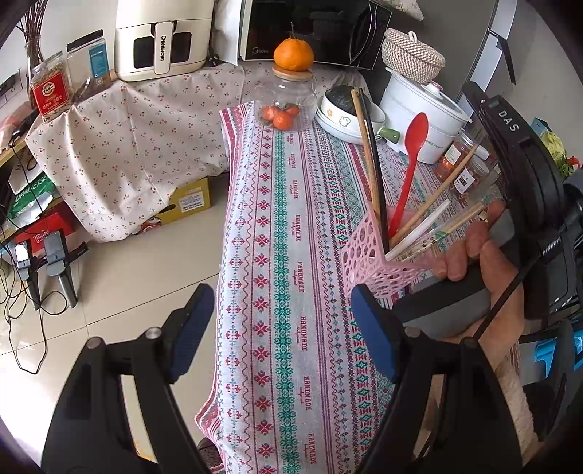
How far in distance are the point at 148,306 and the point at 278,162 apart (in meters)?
0.47

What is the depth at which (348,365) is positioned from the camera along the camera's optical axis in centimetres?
21.1

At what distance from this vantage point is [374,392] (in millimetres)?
193

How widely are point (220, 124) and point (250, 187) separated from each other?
311 millimetres

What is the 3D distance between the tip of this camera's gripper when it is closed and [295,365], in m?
0.13

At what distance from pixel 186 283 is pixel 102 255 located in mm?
301

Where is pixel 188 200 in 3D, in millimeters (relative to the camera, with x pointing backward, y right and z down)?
(-592, -262, -82)

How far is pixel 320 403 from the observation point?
18.2cm

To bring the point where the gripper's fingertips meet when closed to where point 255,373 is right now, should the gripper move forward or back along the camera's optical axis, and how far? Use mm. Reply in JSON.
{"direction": "forward", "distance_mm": 63}

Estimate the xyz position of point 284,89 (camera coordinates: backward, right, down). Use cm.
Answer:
(-37.0, 0.5, -26.8)

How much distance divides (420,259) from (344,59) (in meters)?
0.60

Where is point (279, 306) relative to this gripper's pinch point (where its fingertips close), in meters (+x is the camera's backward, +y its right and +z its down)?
(-0.111, -0.002, 0.051)

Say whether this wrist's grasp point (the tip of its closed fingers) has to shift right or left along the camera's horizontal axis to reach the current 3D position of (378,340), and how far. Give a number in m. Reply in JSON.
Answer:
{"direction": "right", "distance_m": 0.037}

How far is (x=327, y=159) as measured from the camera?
0.40 meters

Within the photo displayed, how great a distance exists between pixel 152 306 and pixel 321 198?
482 mm

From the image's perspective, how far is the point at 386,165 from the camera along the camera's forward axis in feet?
1.43

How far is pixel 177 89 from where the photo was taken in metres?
0.39

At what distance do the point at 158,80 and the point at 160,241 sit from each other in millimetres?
434

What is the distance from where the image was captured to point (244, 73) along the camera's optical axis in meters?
0.44

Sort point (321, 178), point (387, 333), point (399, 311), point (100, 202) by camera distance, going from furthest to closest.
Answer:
point (100, 202)
point (321, 178)
point (399, 311)
point (387, 333)

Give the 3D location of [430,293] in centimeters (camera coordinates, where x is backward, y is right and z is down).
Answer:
(-11.7, 9.6, 4.1)

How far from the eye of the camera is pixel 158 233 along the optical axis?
595mm

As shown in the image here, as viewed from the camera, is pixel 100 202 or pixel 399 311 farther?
pixel 100 202

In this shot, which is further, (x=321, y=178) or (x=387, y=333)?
(x=321, y=178)

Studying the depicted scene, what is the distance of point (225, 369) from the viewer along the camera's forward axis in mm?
194

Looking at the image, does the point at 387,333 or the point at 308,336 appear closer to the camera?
the point at 387,333

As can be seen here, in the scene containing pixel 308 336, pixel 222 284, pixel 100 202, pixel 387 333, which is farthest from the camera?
pixel 100 202
